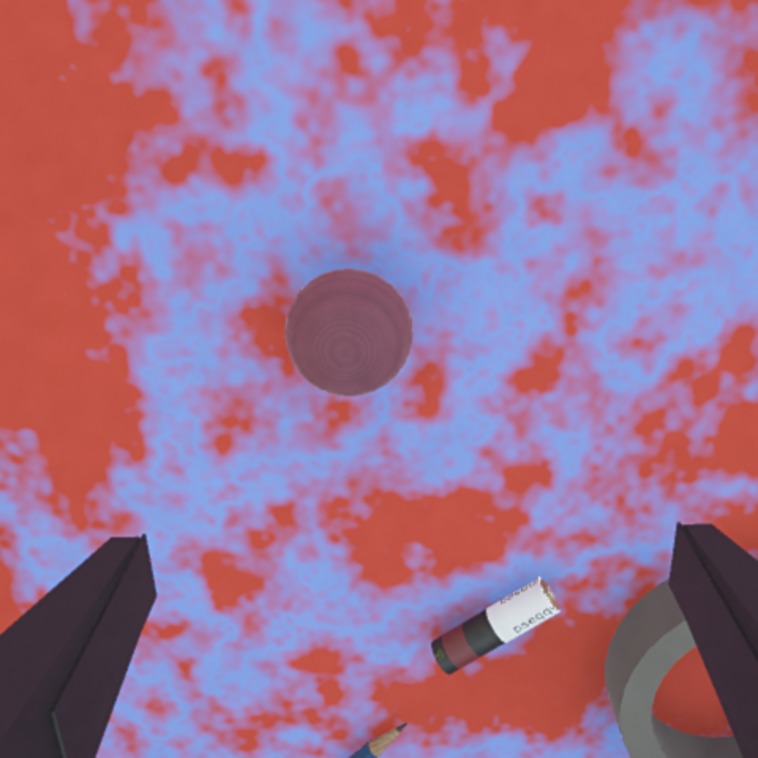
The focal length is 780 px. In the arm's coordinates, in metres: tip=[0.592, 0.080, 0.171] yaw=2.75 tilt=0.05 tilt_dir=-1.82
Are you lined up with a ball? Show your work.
Ball: pixel (348, 332)
Spot straight below the gripper: (410, 350)
Error right in the image ≈ -0.017 m
Error up in the image ≈ 0.019 m
Image right, in the arm's axes = (cos(yaw), sin(yaw)) = (cos(2.75), sin(2.75)) = (-0.924, 0.382)
Image up, in the arm's axes = (-sin(yaw), cos(yaw)) = (-0.382, -0.924)
Move = error right × image right + error up × image up = -0.017 × (-0.924, 0.382) + 0.019 × (-0.382, -0.924) = (0.008, -0.024) m
Target = tip + move = (0.592, 0.080) + (0.008, -0.024) = (0.600, 0.056) m
Distance to move = √(0.008² + (-0.024)²) = 0.025 m
Lined up (within 0.02 m)? 0.025 ≥ 0.02, so no
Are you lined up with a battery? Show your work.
Battery: pixel (495, 626)
Spot straight below the gripper: (410, 350)
Error right in the image ≈ 0.030 m
Error up in the image ≈ -0.104 m
Image right, in the arm's axes = (cos(yaw), sin(yaw)) = (cos(2.75), sin(2.75)) = (-0.924, 0.382)
Image up, in the arm's axes = (-sin(yaw), cos(yaw)) = (-0.382, -0.924)
Move = error right × image right + error up × image up = 0.030 × (-0.924, 0.382) + (-0.104) × (-0.382, -0.924) = (0.012, 0.108) m
Target = tip + move = (0.592, 0.080) + (0.012, 0.108) = (0.604, 0.188) m
Distance to move = √(0.012² + 0.108²) = 0.109 m
Lined up (within 0.02 m)? 0.109 ≥ 0.02, so no
